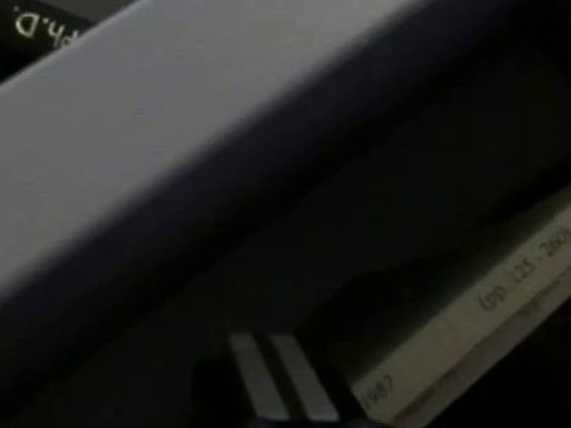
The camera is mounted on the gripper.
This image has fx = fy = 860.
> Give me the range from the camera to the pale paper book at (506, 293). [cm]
19.4 cm
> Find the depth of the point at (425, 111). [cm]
50.6 cm
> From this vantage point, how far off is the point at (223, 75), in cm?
12.4 cm
